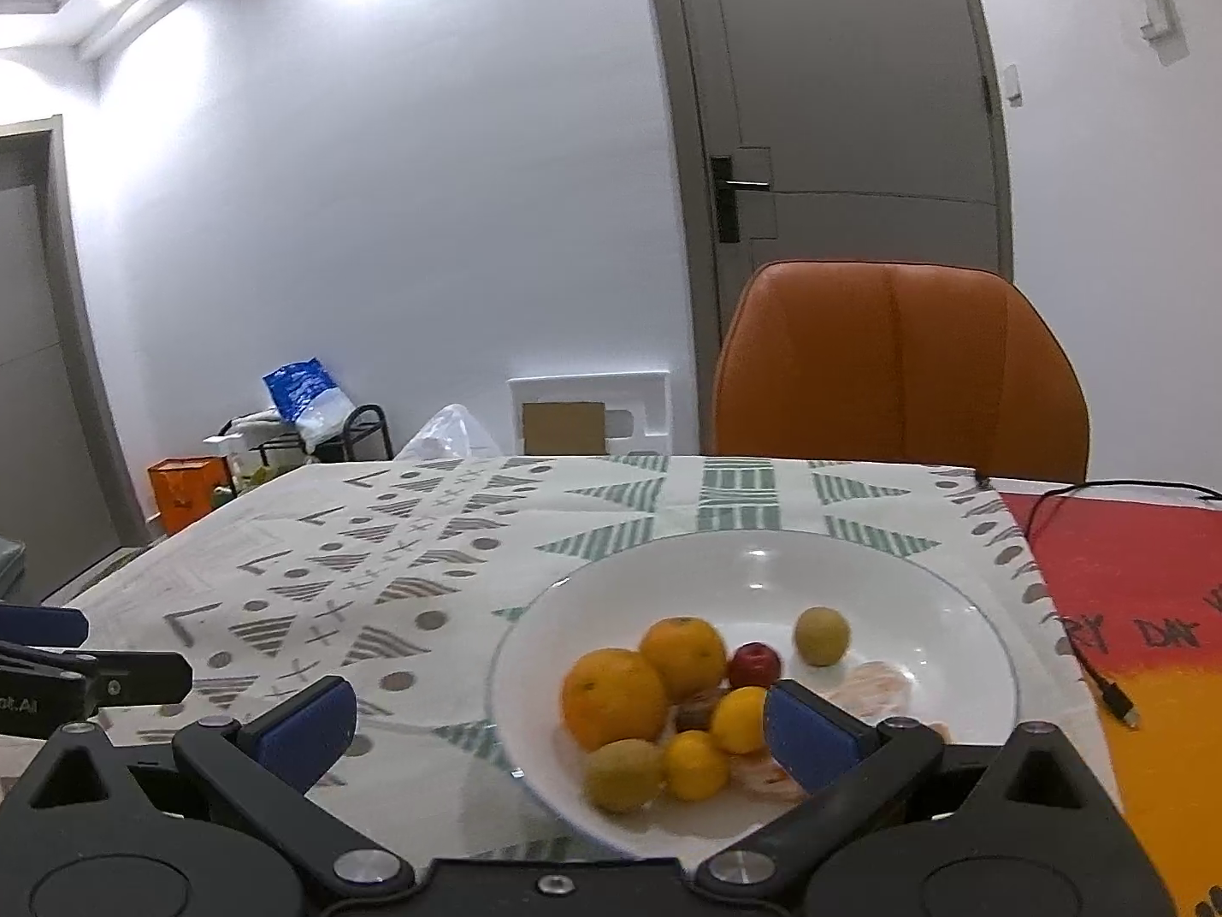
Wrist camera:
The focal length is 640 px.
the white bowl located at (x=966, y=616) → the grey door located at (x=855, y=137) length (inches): 60.8
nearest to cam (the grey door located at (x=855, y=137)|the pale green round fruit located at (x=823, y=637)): pale green round fruit
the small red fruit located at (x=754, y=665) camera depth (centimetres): 24.7
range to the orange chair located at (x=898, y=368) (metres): 0.674
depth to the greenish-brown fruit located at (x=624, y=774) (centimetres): 20.0
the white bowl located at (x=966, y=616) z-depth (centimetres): 22.8
